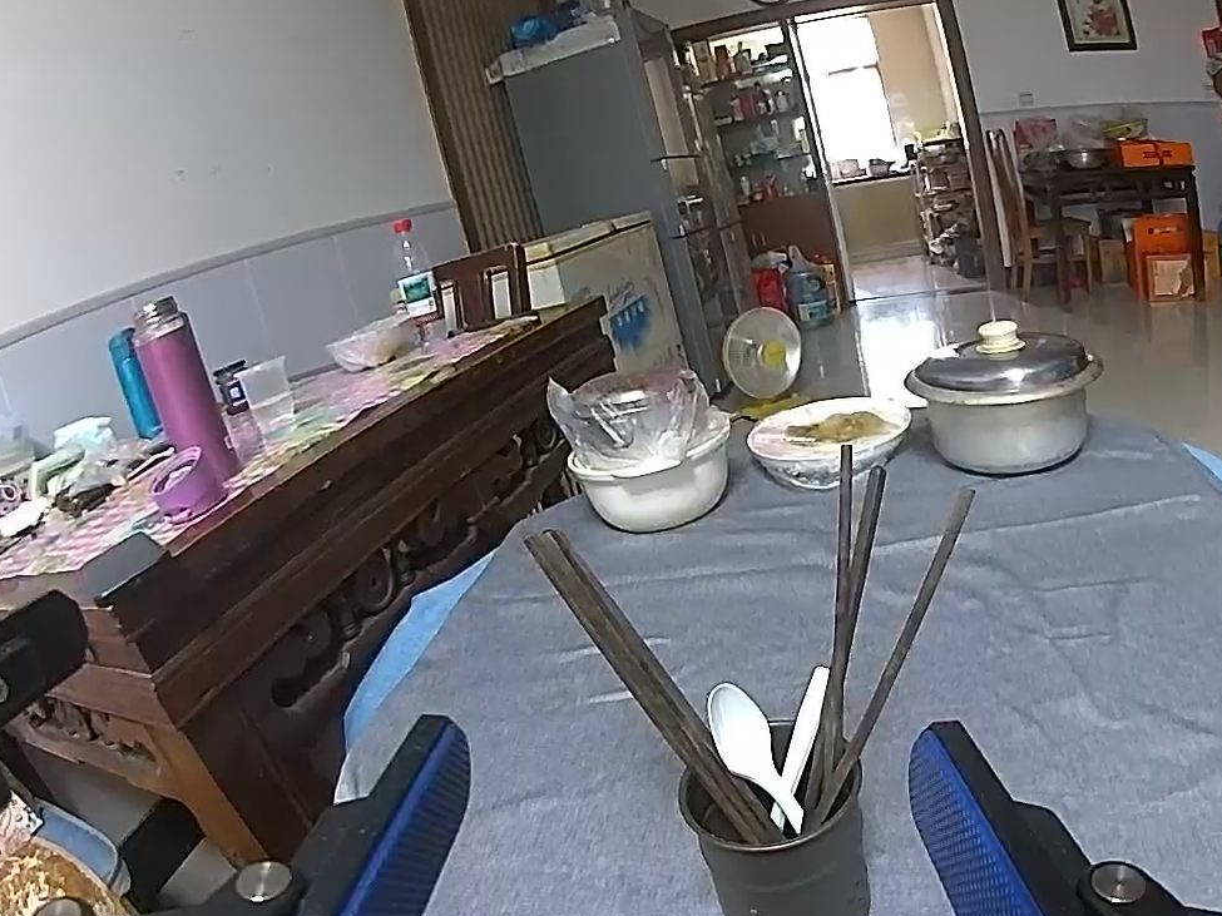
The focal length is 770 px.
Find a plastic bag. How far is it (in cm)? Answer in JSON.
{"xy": [623, 421], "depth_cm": 78.0}
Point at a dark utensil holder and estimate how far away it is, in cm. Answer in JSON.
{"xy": [797, 901], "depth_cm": 30.2}
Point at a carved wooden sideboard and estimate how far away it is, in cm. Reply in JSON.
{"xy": [233, 642], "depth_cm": 54.4}
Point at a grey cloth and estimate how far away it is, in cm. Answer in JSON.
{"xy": [1159, 681], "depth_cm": 42.7}
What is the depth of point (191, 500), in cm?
56.5
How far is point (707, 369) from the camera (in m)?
3.175
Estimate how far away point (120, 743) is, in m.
0.579
